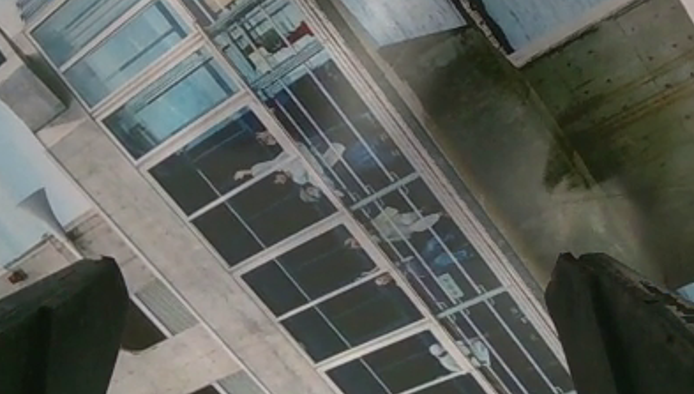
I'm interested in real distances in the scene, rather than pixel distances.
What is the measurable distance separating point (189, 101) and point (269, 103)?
0.019m

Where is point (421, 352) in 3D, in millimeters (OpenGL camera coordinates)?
(20, -40, -200)

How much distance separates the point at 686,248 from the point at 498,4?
0.069 metres

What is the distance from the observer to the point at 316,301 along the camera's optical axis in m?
0.199

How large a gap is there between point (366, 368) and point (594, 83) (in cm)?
10.0

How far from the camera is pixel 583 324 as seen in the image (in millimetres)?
143

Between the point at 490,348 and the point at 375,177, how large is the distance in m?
0.055

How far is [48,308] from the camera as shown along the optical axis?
0.387 feet

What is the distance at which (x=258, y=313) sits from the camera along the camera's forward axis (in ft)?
0.679

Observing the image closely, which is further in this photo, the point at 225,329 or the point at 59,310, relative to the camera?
the point at 225,329

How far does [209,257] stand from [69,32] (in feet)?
0.214

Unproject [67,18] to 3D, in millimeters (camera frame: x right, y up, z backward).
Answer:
(-63, 41, -173)

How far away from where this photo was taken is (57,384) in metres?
0.123

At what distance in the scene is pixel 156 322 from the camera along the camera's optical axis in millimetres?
218

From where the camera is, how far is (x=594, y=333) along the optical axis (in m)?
0.137

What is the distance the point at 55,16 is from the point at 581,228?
0.128 metres

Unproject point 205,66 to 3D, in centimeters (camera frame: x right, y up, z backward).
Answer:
(-3.1, 2.9, -17.0)

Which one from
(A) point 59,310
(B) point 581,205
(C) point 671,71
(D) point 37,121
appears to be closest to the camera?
(A) point 59,310

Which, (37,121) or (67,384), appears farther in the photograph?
(37,121)

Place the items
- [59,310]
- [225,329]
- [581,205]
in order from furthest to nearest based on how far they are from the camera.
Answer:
1. [225,329]
2. [581,205]
3. [59,310]

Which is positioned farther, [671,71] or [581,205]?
[581,205]

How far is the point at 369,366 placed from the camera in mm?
207

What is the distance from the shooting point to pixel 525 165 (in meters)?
0.163
